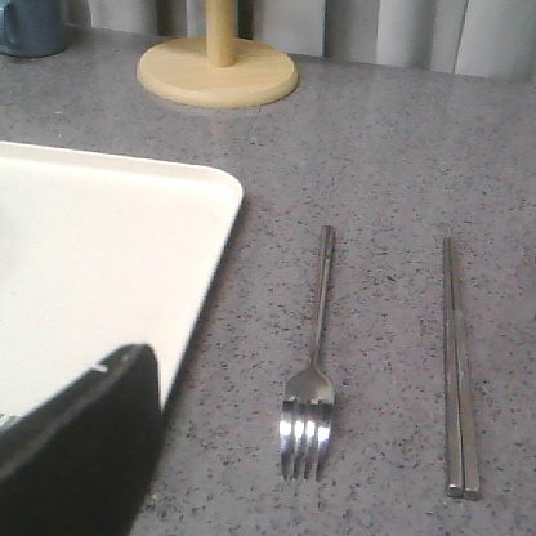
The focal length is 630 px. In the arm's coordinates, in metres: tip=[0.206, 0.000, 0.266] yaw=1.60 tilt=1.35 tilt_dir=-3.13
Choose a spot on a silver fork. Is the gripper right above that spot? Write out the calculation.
Silver fork: pixel (304, 427)
Spot straight below the gripper: below the image
Error right in the image ≈ -0.019 m
Error up in the image ≈ 0.114 m
Image right, in the arm's axes = (cos(yaw), sin(yaw)) = (cos(1.60), sin(1.60)) = (-0.029, 1.000)
Image up, in the arm's axes = (-sin(yaw), cos(yaw)) = (-1.000, -0.029)
Move = error right · image right + error up · image up = -0.019 · (-0.029, 1.000) + 0.114 · (-1.000, -0.029) = (-0.113, -0.022) m
Goal = tip + move = (0.206, 0.000) + (-0.113, -0.022) = (0.093, -0.022) m
Length of the move = √((-0.113)² + (-0.022)²) = 0.115 m
Lined up (within 0.02 m)? 0.115 ≥ 0.02, so no
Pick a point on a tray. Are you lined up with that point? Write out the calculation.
Tray: pixel (84, 253)
Spot straight below the gripper: below the image
Error right in the image ≈ -0.158 m
Error up in the image ≈ 0.225 m
Image right, in the arm's axes = (cos(yaw), sin(yaw)) = (cos(1.60), sin(1.60)) = (-0.029, 1.000)
Image up, in the arm's axes = (-sin(yaw), cos(yaw)) = (-1.000, -0.029)
Move = error right · image right + error up · image up = -0.158 · (-0.029, 1.000) + 0.225 · (-1.000, -0.029) = (-0.220, -0.165) m
Goal = tip + move = (0.206, 0.000) + (-0.220, -0.165) = (-0.014, -0.165) m
Length of the move = √((-0.220)² + (-0.165)²) = 0.275 m
Lined up (within 0.02 m)? 0.275 ≥ 0.02, so no
